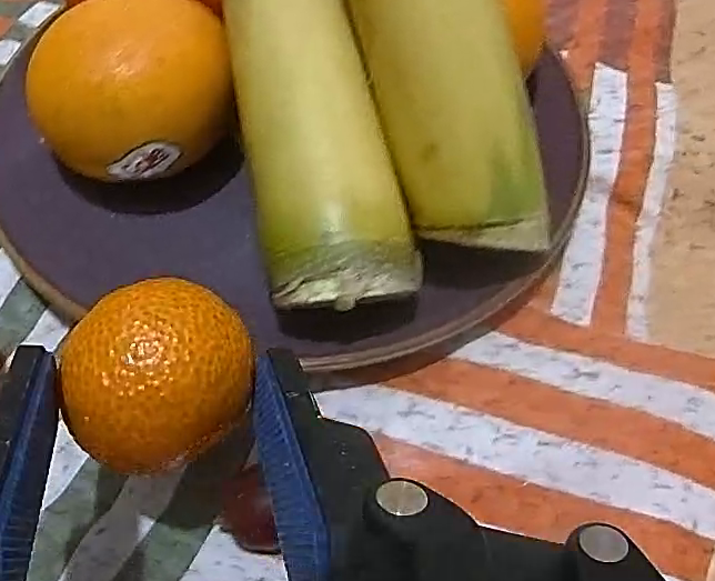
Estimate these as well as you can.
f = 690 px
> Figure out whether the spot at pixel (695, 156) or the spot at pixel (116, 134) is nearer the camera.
The spot at pixel (116, 134)
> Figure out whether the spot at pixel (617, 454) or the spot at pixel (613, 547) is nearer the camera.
The spot at pixel (613, 547)
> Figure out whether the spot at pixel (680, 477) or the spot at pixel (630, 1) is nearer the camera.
The spot at pixel (680, 477)
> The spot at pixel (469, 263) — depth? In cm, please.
About 17.2 cm
